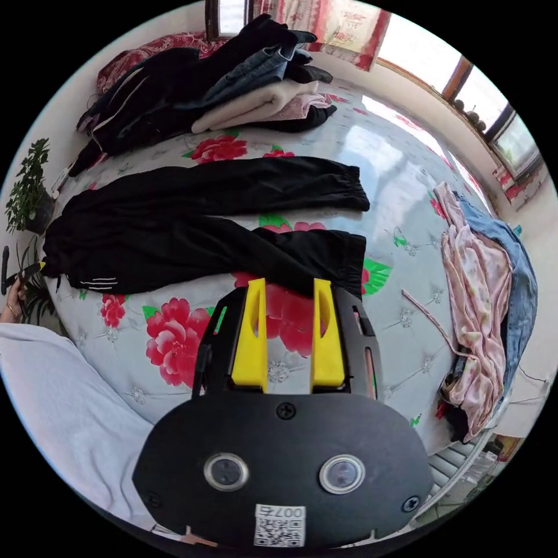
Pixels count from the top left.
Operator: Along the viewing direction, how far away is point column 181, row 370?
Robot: 7.6 in
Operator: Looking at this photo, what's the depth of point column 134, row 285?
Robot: 8.3 in
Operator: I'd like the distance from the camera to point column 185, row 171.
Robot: 9.9 in
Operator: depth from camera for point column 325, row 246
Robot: 9.4 in
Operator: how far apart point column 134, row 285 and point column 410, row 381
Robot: 20.6 in
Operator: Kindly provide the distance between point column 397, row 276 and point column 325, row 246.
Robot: 6.0 in
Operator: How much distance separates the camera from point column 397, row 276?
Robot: 9.9 in
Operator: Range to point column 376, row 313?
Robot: 9.2 in
